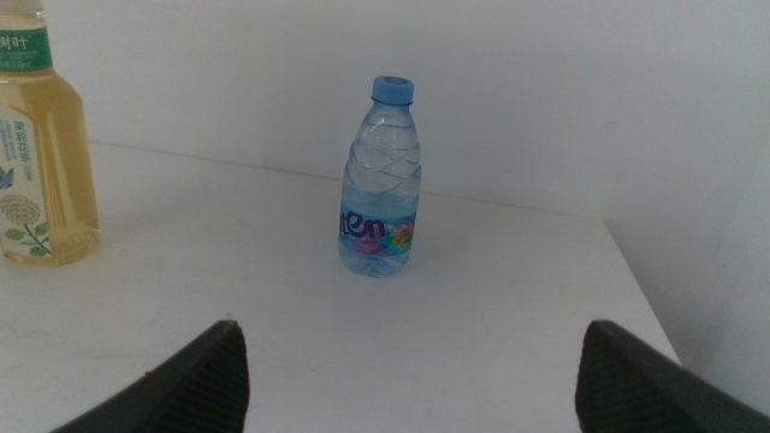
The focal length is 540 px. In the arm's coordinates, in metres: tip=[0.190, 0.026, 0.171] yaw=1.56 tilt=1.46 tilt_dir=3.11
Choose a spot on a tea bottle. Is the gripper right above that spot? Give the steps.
Tea bottle: at (36, 143)
Spot straight below the gripper: below the picture
Offset right in the picture ≈ -0.239 m
Offset up in the picture ≈ 0.270 m
Picture right, in the arm's axes = (cos(yaw), sin(yaw)) = (cos(1.56), sin(1.56)) = (0.011, 1.000)
Picture up, in the arm's axes = (-sin(yaw), cos(yaw)) = (-1.000, 0.011)
Move = offset right × picture right + offset up × picture up = -0.239 × (0.011, 1.000) + 0.270 × (-1.000, 0.011) = (-0.273, -0.236) m
Target = tip + move = (0.190, 0.026) + (-0.273, -0.236) = (-0.083, -0.210) m
Length of the move = √((-0.273)² + (-0.236)²) = 0.361 m
Lined up (within 0.02 m)? 0.361 ≥ 0.02, so no
